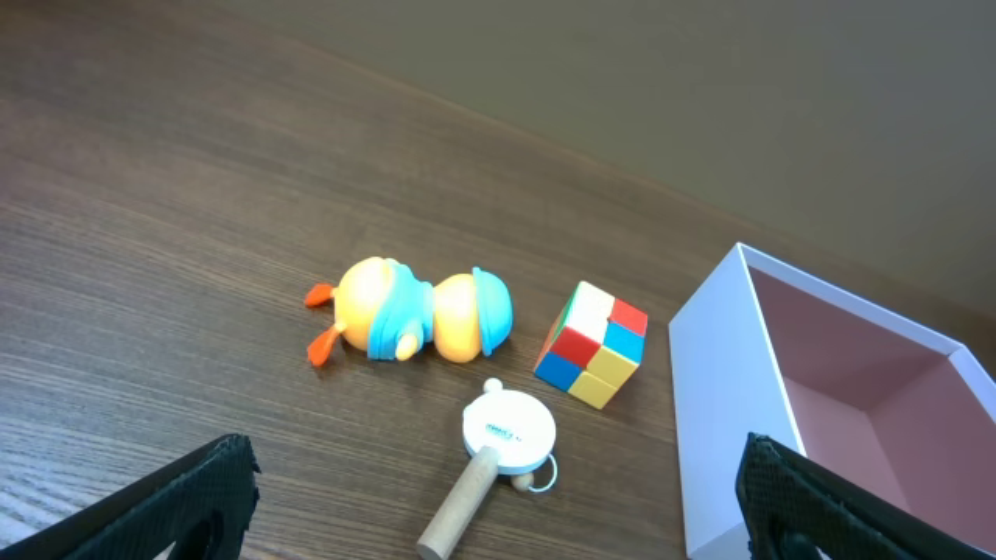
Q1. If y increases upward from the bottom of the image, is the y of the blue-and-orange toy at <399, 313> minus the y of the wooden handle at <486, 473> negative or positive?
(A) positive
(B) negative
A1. (A) positive

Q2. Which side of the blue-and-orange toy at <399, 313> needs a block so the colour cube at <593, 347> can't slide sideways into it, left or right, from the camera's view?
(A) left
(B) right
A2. (B) right

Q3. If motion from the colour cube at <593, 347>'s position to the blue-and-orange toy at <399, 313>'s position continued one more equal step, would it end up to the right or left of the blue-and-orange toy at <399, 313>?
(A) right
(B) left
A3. (B) left

